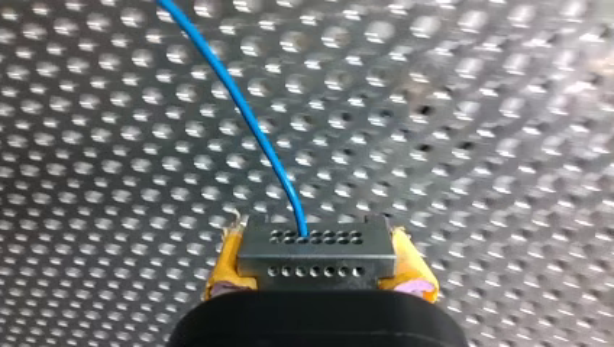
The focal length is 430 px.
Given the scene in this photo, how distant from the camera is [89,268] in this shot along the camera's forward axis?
1.004 ft

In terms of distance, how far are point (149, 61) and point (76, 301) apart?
8.09 inches

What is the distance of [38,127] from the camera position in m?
0.260

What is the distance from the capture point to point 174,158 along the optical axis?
9.94 inches

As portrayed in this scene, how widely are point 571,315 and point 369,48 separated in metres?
0.189

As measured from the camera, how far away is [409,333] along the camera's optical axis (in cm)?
7.7

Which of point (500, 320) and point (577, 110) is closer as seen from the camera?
point (577, 110)

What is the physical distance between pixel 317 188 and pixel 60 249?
194 mm

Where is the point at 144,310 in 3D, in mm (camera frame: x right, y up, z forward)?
(-119, -90, 316)

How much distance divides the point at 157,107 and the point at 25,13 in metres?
0.082

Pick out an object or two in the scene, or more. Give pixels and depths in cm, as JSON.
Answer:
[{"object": "connector", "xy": [316, 250], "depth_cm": 11.6}]

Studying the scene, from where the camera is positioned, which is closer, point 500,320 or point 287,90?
point 287,90

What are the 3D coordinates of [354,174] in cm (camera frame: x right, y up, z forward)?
(2.4, 0.6, 23.4)

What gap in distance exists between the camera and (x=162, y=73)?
22.9 centimetres

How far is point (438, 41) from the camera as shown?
19.5cm

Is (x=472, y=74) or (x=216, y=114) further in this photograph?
(x=216, y=114)

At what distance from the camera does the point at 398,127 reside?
21.7cm

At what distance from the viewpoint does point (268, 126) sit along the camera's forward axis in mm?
231
